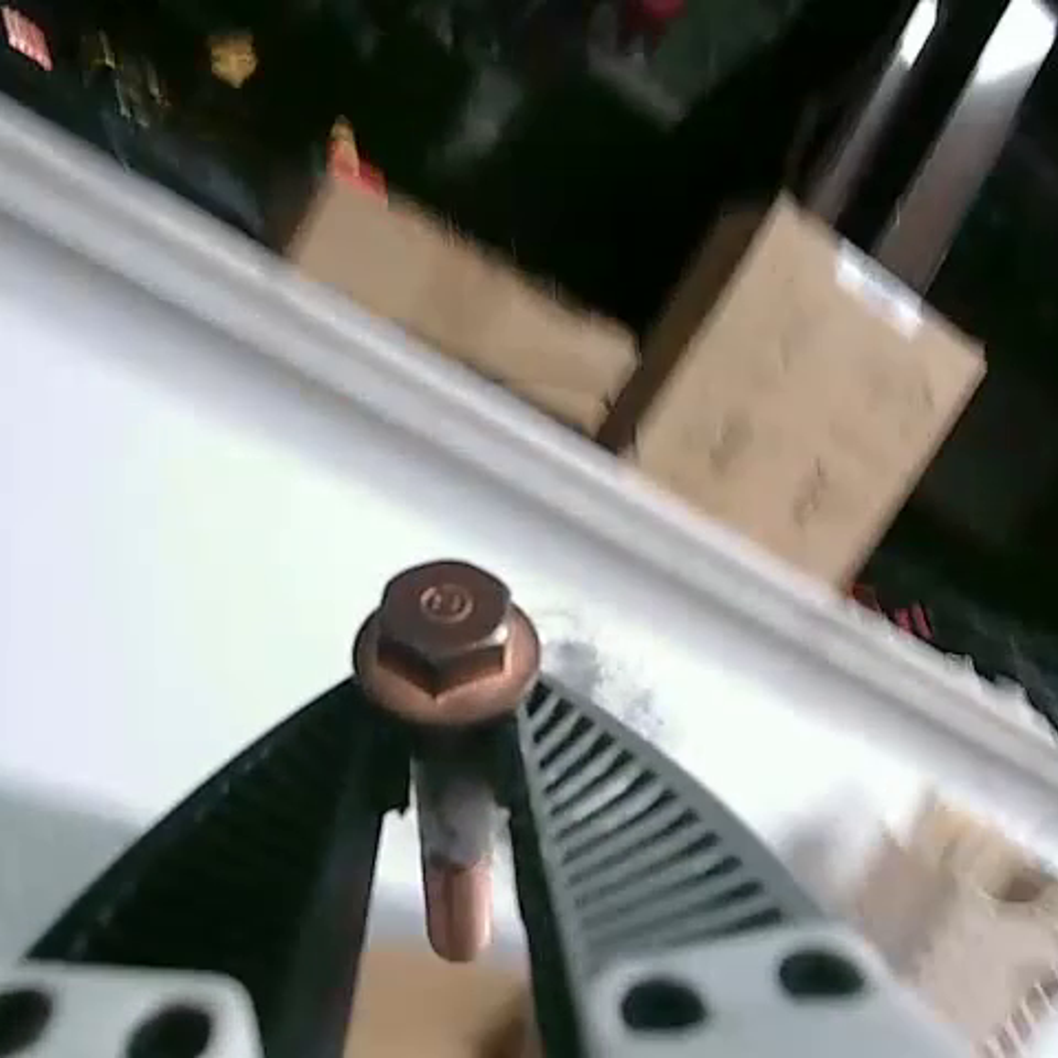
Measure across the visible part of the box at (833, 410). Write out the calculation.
True span ≈ 19.8 cm
Edge pixels: (669, 306), (923, 468)
Span in the image = √((923 − 669)² + (468 − 306)²) = 301 px
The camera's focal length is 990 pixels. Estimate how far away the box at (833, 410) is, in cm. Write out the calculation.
Distance from the camera = focal length × true span / span in the image = 990 × 19.8 / 301 = 65.1 cm
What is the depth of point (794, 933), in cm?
7.8
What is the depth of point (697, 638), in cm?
57.1
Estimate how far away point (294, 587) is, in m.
0.48
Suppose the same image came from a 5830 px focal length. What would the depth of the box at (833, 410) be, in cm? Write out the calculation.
Distance from the camera = focal length × true span / span in the image = 5830 × 19.8 / 301 = 383.5 cm
